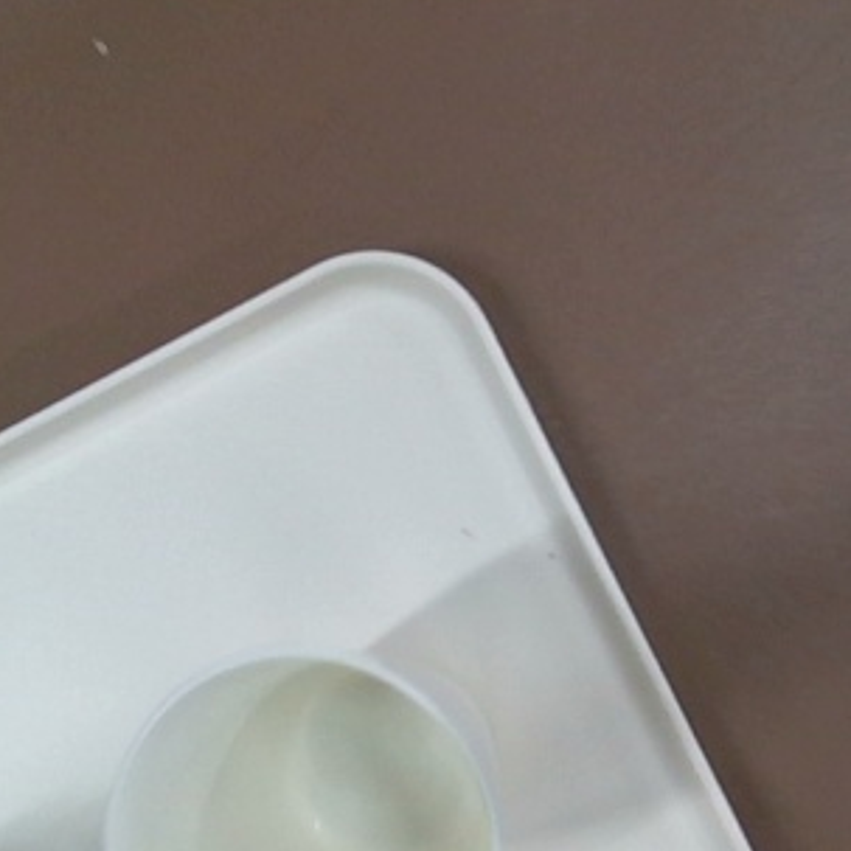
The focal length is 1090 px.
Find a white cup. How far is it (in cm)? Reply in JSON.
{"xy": [304, 810], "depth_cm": 28.7}
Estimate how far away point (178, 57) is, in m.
0.297
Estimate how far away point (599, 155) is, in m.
0.288
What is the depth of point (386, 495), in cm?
28.7
